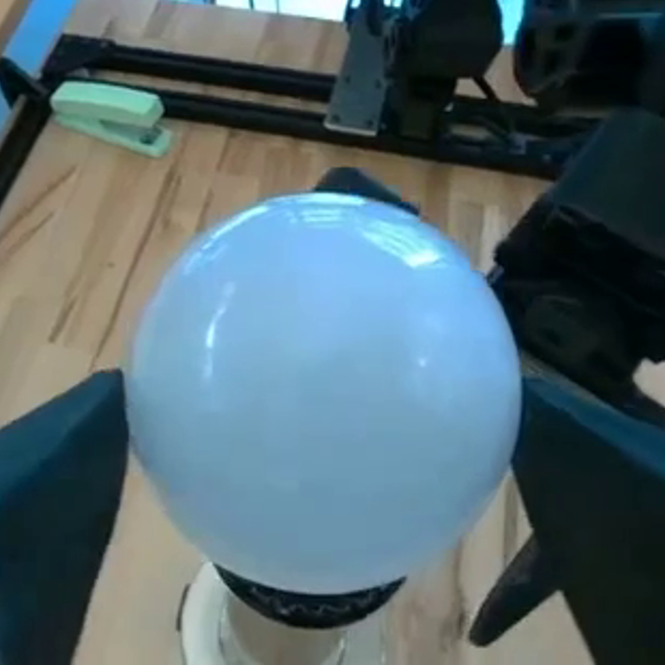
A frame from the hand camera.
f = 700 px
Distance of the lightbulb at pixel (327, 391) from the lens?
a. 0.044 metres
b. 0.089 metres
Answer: b. 0.089 metres
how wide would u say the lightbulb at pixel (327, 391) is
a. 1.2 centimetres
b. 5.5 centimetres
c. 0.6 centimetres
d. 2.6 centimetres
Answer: b. 5.5 centimetres
